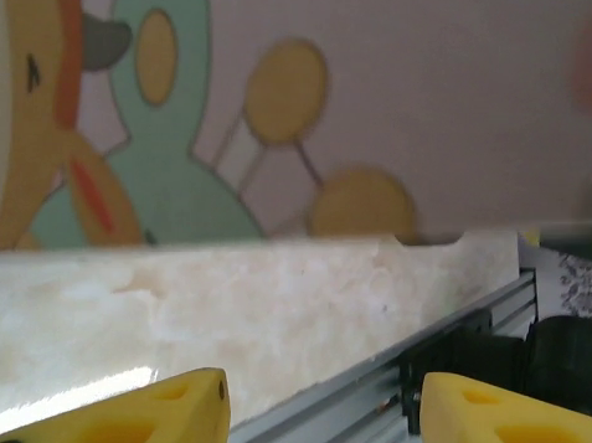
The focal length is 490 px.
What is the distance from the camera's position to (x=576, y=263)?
0.670 meters

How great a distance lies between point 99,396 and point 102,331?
2.7 cm

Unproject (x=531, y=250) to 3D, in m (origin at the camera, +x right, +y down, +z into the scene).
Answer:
(0.352, 0.043, 0.710)

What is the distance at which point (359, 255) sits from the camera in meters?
0.358

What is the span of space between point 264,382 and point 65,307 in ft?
0.413

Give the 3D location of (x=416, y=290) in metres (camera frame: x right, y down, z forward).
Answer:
(0.106, 0.061, 0.424)

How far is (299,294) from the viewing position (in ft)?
1.006

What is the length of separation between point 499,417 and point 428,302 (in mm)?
386

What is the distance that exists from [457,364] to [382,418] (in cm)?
10.6

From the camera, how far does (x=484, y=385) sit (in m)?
0.082

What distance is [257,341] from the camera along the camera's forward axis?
27.9cm

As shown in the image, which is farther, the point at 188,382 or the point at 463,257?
the point at 463,257

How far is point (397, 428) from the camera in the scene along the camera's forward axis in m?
0.392

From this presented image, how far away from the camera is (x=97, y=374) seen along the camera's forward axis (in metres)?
0.208

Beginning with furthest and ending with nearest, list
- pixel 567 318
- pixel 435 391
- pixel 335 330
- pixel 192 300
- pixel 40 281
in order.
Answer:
pixel 567 318
pixel 335 330
pixel 192 300
pixel 40 281
pixel 435 391

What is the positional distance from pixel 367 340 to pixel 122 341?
19.9 cm

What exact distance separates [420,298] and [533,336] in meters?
0.101

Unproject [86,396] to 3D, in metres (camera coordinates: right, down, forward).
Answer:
(-0.086, 0.072, 0.205)

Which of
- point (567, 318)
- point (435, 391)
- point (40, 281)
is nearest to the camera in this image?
point (435, 391)

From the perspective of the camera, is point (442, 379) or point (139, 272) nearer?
point (442, 379)

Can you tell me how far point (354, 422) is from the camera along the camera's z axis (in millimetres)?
348

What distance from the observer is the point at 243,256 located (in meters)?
0.272
